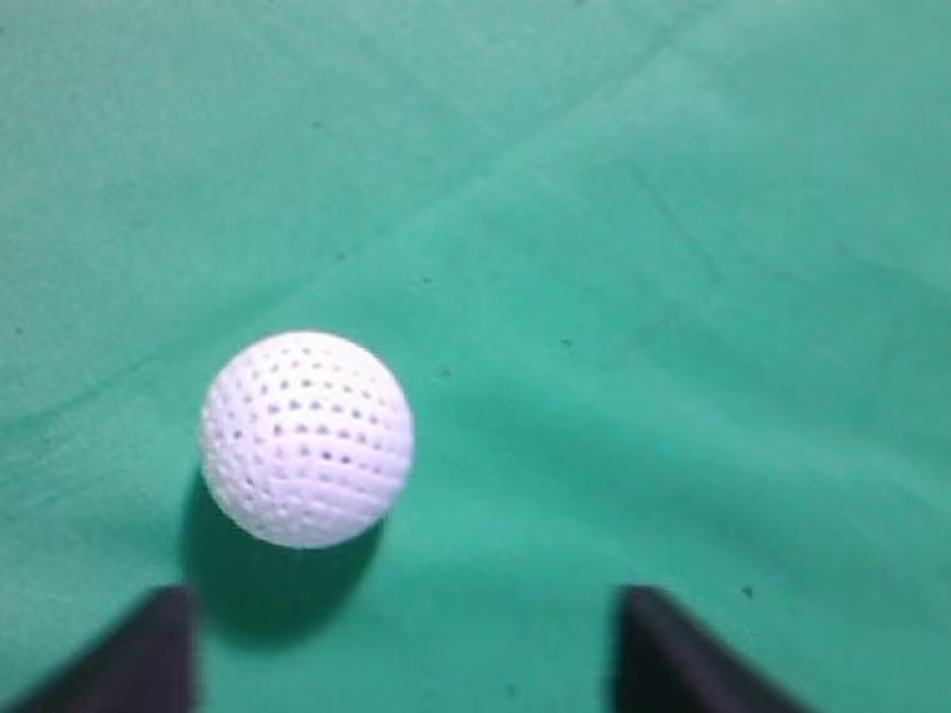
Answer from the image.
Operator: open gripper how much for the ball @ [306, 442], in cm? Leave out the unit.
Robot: 3.8
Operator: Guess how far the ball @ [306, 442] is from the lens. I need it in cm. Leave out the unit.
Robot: 15.5
